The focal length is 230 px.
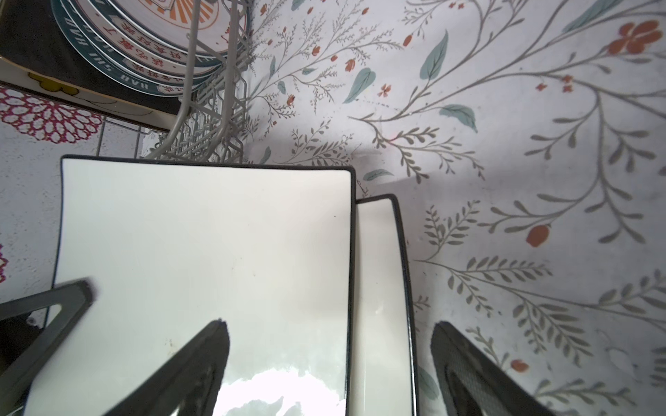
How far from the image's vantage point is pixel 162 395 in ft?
0.198

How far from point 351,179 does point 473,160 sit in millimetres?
74

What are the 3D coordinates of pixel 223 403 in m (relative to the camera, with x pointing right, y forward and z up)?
(-0.070, 0.152, -0.123)

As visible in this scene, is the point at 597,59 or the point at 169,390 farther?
the point at 597,59

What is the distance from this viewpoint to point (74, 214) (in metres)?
0.178

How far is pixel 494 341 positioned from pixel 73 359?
27.9cm

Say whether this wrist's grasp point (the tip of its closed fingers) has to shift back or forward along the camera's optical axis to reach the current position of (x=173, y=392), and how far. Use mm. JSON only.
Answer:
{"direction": "back", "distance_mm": 30}

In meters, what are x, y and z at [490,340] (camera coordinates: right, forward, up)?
(0.084, 0.122, -0.068)

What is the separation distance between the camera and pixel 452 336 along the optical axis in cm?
8.2

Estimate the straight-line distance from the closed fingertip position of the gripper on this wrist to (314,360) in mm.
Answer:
66

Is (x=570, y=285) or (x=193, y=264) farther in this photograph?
(x=193, y=264)

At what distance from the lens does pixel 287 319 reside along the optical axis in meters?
0.151

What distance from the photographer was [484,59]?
0.474ft

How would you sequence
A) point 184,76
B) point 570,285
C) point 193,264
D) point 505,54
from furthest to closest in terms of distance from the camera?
point 184,76
point 193,264
point 505,54
point 570,285

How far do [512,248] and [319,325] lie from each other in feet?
0.383

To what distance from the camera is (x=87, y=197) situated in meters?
0.178

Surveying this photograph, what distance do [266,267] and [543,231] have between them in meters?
0.158

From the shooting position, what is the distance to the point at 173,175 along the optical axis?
17.3 cm

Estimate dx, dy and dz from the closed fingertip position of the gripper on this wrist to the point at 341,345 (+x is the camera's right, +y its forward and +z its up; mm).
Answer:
(8, 48, -31)

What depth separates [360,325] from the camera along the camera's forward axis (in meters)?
0.145

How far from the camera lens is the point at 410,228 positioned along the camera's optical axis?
0.513 ft

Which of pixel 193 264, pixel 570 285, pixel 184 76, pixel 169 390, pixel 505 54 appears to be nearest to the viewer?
pixel 169 390

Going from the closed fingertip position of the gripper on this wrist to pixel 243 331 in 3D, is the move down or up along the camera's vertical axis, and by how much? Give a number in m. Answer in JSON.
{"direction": "down", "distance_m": 0.031}

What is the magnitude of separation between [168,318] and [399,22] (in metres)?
0.273

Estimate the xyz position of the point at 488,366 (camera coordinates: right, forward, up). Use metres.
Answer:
(0.046, 0.068, -0.045)

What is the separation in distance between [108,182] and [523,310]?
281mm

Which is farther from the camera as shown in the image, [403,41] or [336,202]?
[403,41]
